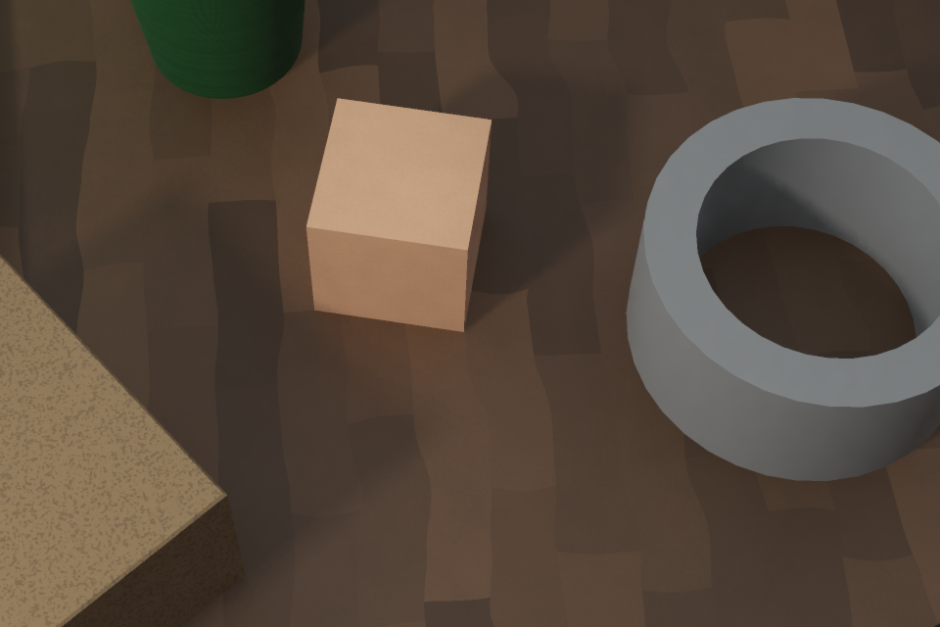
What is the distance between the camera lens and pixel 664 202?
50.4cm

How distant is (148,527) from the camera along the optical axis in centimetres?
43.9

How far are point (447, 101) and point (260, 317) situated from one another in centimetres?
10.4

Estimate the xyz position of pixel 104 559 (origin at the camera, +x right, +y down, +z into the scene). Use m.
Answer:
(-0.093, 0.062, 0.434)

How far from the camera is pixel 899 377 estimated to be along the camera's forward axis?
47.7 cm

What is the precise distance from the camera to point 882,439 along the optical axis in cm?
49.4

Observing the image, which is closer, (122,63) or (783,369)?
(783,369)

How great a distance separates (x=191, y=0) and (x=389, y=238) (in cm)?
10.2

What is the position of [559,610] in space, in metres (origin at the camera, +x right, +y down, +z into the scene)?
(0.026, 0.085, 0.490)

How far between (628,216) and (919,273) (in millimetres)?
94

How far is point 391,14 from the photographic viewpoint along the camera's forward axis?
600 mm

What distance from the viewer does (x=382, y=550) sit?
498 mm

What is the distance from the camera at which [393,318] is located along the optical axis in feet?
1.756

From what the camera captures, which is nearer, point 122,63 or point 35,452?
point 35,452

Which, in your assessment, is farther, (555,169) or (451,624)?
(555,169)

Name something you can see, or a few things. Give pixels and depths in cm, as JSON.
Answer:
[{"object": "block", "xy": [399, 214], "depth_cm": 50.0}]

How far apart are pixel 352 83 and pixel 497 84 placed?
50mm

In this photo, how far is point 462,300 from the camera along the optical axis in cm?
51.9
